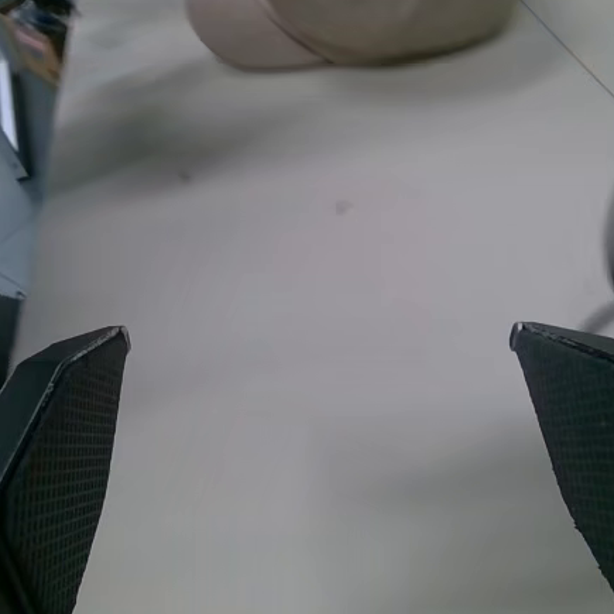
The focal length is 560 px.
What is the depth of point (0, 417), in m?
0.067
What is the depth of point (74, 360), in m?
0.079
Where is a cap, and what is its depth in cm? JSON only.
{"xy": [357, 14], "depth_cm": 38.6}
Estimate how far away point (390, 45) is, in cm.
39.6
